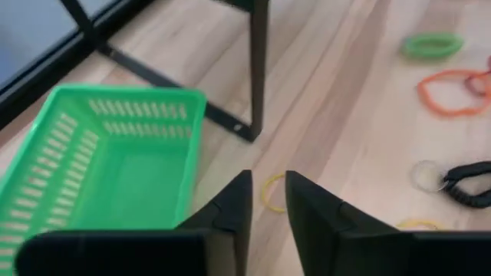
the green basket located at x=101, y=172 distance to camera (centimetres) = 20.9
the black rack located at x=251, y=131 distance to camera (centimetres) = 20.8
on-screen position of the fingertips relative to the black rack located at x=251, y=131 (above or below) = below
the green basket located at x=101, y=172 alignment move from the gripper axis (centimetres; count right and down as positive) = -13.4, 4.2
